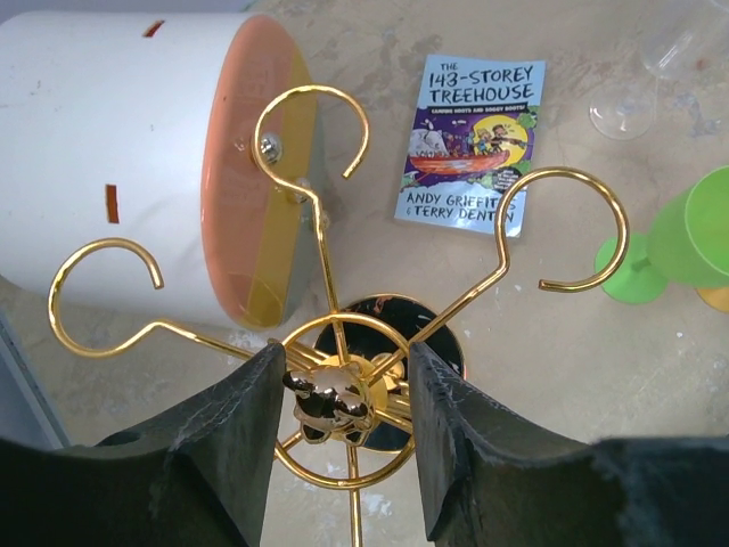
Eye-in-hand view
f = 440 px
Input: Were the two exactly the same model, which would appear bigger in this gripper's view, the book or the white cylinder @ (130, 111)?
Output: the white cylinder
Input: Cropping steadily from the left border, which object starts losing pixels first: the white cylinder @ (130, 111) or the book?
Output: the white cylinder
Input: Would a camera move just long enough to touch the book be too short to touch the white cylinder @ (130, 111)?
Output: no
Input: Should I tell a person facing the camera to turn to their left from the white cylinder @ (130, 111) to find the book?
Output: yes
